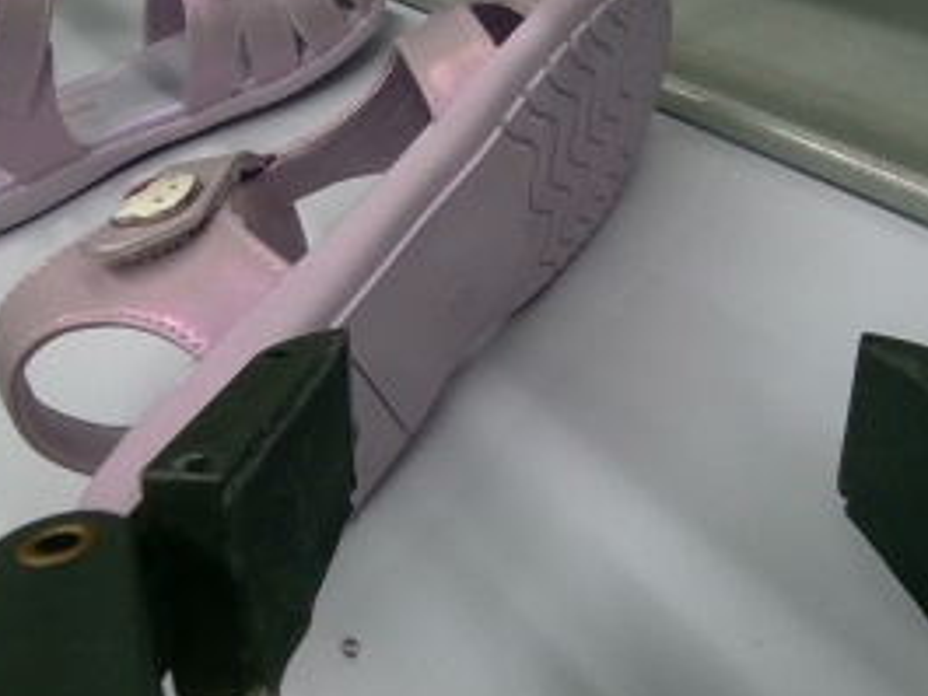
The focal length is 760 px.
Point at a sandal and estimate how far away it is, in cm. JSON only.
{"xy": [495, 124], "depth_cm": 14.1}
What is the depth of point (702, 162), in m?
0.214
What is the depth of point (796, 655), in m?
0.129
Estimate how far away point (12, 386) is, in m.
0.131
